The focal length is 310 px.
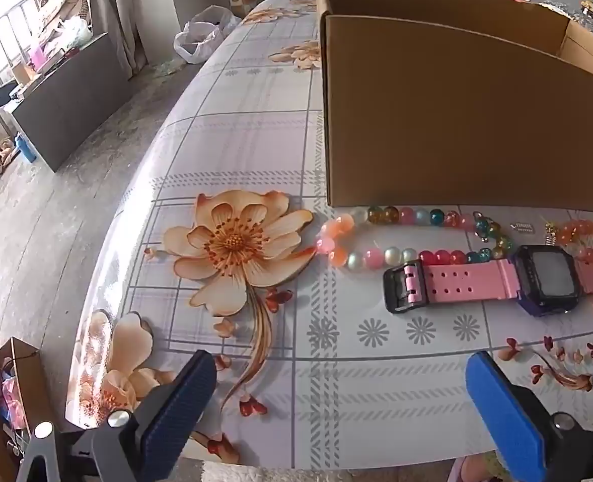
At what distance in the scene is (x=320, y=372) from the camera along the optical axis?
0.132 metres

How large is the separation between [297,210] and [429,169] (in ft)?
0.262

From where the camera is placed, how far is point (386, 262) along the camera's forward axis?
15.7 centimetres

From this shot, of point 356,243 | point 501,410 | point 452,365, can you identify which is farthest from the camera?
point 356,243

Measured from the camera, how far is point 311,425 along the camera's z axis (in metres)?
0.119

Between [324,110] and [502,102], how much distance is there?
0.087 meters

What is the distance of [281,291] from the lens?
15.7cm

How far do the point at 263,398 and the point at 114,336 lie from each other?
9.2 cm

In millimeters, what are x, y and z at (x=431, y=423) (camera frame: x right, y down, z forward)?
(59, 82, 112)

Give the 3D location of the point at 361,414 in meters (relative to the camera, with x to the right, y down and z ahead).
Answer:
(0.027, 0.077, 0.120)

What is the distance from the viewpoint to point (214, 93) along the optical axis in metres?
0.272

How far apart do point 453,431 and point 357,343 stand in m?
0.064

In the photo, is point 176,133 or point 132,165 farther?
point 132,165

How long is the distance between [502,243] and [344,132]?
111 millimetres

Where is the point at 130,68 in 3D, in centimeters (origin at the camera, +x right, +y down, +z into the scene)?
(-96.2, -98.1, 136.9)

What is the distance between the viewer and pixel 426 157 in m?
0.148

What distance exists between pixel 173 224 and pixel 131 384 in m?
0.098

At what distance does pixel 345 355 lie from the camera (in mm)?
136

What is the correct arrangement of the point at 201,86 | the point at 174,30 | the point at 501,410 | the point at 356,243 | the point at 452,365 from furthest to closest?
the point at 174,30, the point at 201,86, the point at 356,243, the point at 452,365, the point at 501,410

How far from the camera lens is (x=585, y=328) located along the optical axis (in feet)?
0.391

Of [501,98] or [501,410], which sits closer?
[501,410]

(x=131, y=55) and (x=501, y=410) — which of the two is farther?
(x=131, y=55)

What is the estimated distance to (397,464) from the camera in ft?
0.344
